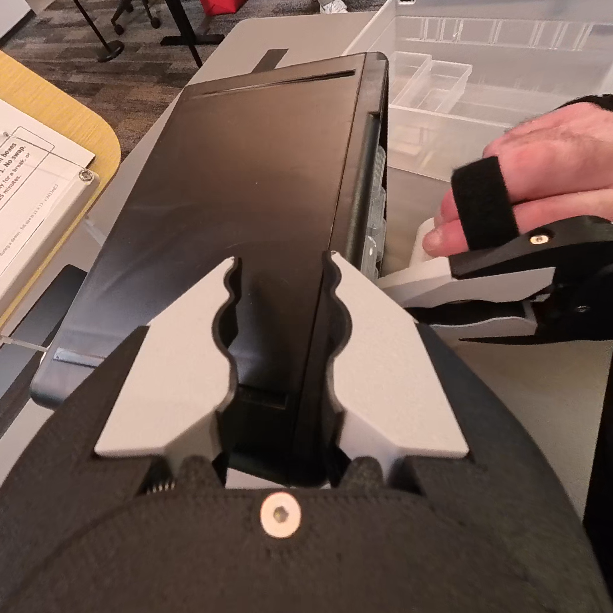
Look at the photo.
* **camera-to-spot at 87,209 distance:** 309 mm
* **measured depth of the spot at 298,21:** 660 mm
* **closer to camera (the spot at 288,360 vs the spot at 49,164):** The spot at 288,360
* **depth to the spot at 108,127:** 326 mm
